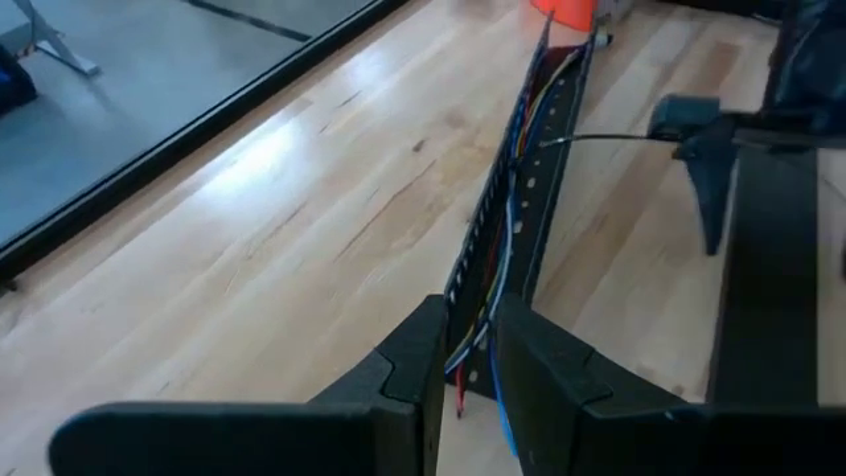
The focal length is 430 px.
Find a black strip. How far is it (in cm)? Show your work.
Location: (764, 341)
Edge pixels: (724, 278), (815, 278)
Size in the image = 815 - 724 = 91 px
True size ≈ 5.8 cm
Depth = focal length * true size / size in the image = 430 * 5.8 / 91 = 27.4 cm
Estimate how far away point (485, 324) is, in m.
0.29
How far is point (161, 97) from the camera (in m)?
2.17
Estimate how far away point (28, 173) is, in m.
1.89
